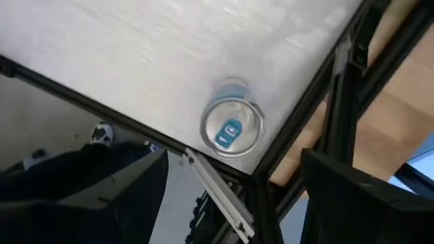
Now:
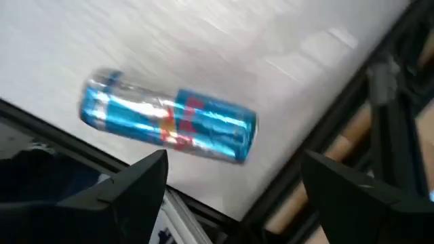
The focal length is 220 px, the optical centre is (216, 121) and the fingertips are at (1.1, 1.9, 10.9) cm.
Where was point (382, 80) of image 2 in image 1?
[341, 55]
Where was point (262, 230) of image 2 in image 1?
[266, 181]
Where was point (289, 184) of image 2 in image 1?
[284, 144]
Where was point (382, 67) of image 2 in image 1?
[343, 45]
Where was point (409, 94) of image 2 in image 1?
[355, 65]
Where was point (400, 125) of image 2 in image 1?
[343, 91]
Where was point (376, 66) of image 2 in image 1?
[340, 45]
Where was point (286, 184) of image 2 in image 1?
[282, 143]
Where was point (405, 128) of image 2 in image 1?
[347, 95]
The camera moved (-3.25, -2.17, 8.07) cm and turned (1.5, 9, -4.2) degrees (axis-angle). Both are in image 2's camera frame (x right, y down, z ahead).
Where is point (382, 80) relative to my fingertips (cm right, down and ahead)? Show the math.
In image 1: (341, 55)
Lens distortion: small
With the camera's turn undone = (341, 55) rotated by (-1.5, -9, 4.2) degrees = (302, 73)
Shift in x = 302 − 382 = -80 px
Pixels from centre = 302 − 216 = 86 px
Depth = (focal length × move right − pixels from centre × move ahead) / shift = (220 × (-3.25) − 86 × 8.07) / (-80) = (-715 − 694.02) / (-80) = -1409.02 / (-80) = 17.6 cm
Right of the camera ≈ 13.5 cm
Down from the camera ≈ -3.4 cm
Offset = (right, down, depth) − fingertips = (13.5, -3.4, 17.6) − (1.1, 1.9, 10.9) = (12.4, -5.3, 6.7) cm
If I closed now, would that point be between the fingertips? no
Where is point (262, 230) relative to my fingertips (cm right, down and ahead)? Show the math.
In image 1: (266, 181)
Lens distortion: small
With the camera's turn undone = (266, 181) rotated by (-1.5, -9, 4.2) degrees = (226, 188)
Shift in y = 188 − 230 = -42 px
Pixels from centre = 188 − 121 = 67 px
Depth = (focal length × move down − pixels from centre × move ahead) / shift = (220 × (-2.17) − 67 × 8.07) / (-42) = (-477.4 − 540.69) / (-42) = -1018.09 / (-42) = 24.2 cm
Right of the camera = (x − centre x) × depth / focal length = (262 − 216) × 24.2 / 220 = 5.1 cm
Down from the camera = (y − centre y) × depth / focal length = (230 − 121) × 24.2 / 220 = 12.0 cm
Offset = (right, down, depth) − fingertips = (5.1, 12.0, 24.2) − (1.1, 1.9, 10.9) = (4.0, 10.1, 13.3) cm
If I closed now, would that point be between the fingertips? no
